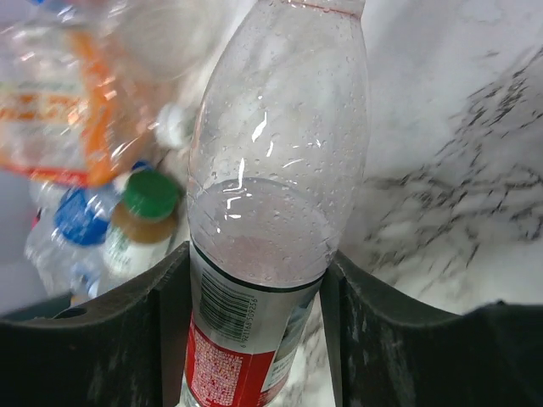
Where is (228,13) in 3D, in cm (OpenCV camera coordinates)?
(-2.9, -12.1, 20.7)

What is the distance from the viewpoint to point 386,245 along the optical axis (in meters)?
0.170

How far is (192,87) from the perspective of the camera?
0.247 metres

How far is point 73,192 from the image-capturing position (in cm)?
30.4

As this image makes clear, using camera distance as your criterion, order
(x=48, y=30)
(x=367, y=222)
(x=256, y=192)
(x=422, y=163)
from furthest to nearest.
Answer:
(x=48, y=30), (x=367, y=222), (x=422, y=163), (x=256, y=192)

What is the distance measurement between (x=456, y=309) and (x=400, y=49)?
4.75 inches

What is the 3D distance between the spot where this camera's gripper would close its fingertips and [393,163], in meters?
0.075

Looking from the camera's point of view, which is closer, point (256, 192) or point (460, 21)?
point (256, 192)

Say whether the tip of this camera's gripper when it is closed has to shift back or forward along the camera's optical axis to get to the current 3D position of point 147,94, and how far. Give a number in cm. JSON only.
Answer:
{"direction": "forward", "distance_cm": 9.2}

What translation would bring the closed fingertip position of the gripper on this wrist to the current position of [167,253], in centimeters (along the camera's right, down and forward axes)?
(-9.7, 2.6, 17.0)

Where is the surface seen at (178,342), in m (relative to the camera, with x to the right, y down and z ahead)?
(-0.031, 0.045, 0.109)

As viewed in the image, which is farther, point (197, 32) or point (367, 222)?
point (197, 32)

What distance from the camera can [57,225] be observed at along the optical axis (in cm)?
32.6

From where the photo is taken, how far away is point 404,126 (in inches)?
5.96

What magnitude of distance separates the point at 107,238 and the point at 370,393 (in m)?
0.270

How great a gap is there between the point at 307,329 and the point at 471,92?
0.547 ft

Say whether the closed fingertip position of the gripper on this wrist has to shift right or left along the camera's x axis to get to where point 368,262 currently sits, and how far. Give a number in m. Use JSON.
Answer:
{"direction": "right", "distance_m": 0.057}

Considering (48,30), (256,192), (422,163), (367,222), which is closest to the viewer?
(256,192)

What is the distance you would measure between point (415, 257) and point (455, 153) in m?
0.053

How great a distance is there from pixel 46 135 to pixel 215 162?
23.2 cm

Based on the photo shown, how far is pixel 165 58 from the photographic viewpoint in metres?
0.244

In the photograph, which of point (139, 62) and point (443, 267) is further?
point (139, 62)

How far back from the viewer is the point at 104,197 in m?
0.296

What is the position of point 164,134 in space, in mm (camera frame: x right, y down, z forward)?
(-77, -50, 231)

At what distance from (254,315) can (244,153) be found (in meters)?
0.055

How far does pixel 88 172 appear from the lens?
25.9 cm

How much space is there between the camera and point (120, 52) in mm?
226
